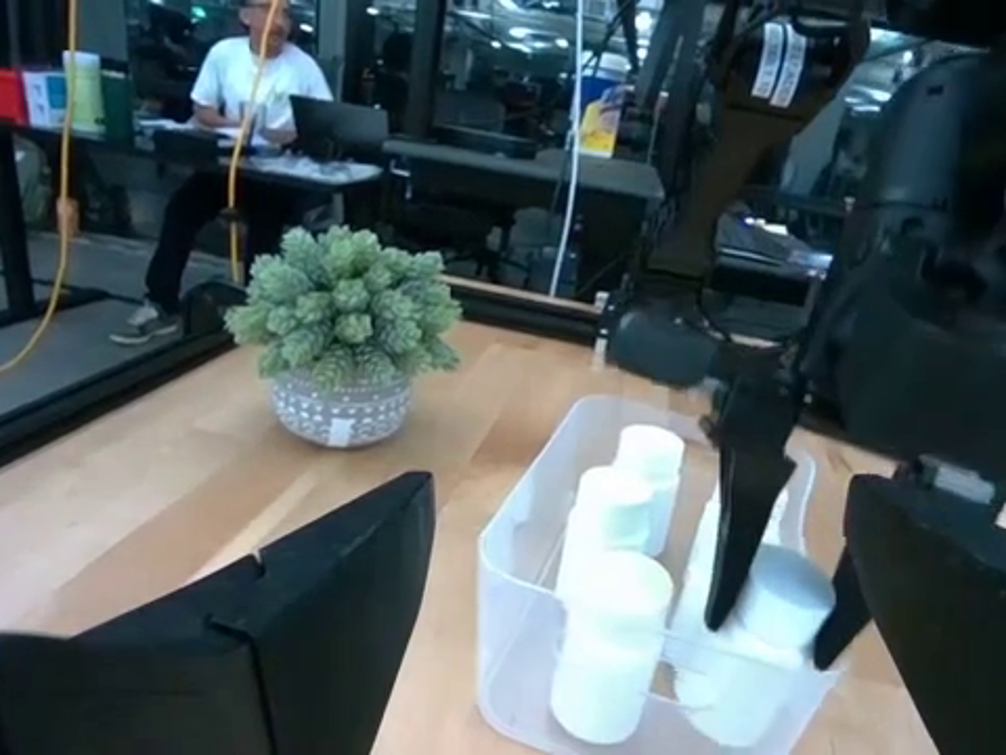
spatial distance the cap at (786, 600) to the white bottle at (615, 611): 2.4 inches
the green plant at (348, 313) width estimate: 5.7 inches
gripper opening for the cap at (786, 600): 1.1 inches
